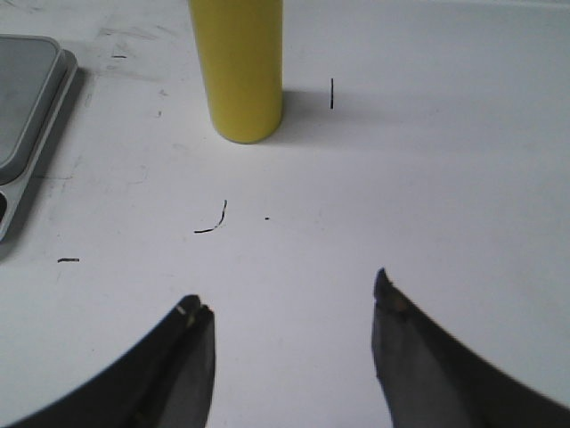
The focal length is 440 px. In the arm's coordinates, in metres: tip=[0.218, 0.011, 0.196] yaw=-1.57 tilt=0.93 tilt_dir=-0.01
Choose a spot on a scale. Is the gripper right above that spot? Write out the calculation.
Scale: pixel (38, 70)
Where the gripper would land: (291, 416)
Offset right in the picture ≈ -0.204 m
Offset up in the picture ≈ 0.258 m
Picture right, in the arm's axes = (cos(yaw), sin(yaw)) = (cos(-1.57), sin(-1.57)) = (0.001, -1.000)
Picture up, in the arm's axes = (-sin(yaw), cos(yaw)) = (1.000, 0.001)
Move = offset right × picture right + offset up × picture up = -0.204 × (0.001, -1.000) + 0.258 × (1.000, 0.001) = (0.258, 0.204) m
Goal = tip + move = (0.218, 0.011) + (0.258, 0.204) = (0.476, 0.215) m
Distance to move = √(0.258² + 0.204²) = 0.329 m
Lined up (within 0.02 m)? 0.329 ≥ 0.02, so no
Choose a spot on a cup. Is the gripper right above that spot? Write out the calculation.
Cup: pixel (238, 33)
Where the gripper would land: (291, 416)
Offset right in the picture ≈ -0.029 m
Offset up in the picture ≈ 0.204 m
Picture right, in the arm's axes = (cos(yaw), sin(yaw)) = (cos(-1.57), sin(-1.57)) = (0.001, -1.000)
Picture up, in the arm's axes = (-sin(yaw), cos(yaw)) = (1.000, 0.001)
Move = offset right × picture right + offset up × picture up = -0.029 × (0.001, -1.000) + 0.204 × (1.000, 0.001) = (0.204, 0.029) m
Goal = tip + move = (0.218, 0.011) + (0.204, 0.029) = (0.422, 0.040) m
Distance to move = √(0.204² + 0.029²) = 0.206 m
Lined up (within 0.02 m)? 0.206 ≥ 0.02, so no
